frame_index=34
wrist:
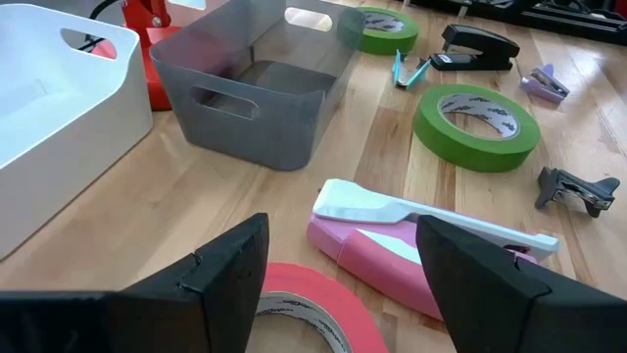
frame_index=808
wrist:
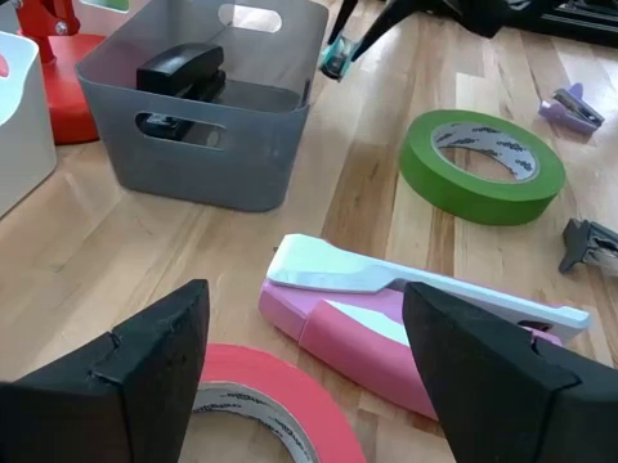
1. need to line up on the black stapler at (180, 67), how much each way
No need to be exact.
8cm to the left, 7cm up
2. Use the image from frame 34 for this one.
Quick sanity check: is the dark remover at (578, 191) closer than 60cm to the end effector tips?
Yes
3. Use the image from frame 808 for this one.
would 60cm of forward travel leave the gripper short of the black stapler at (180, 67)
No
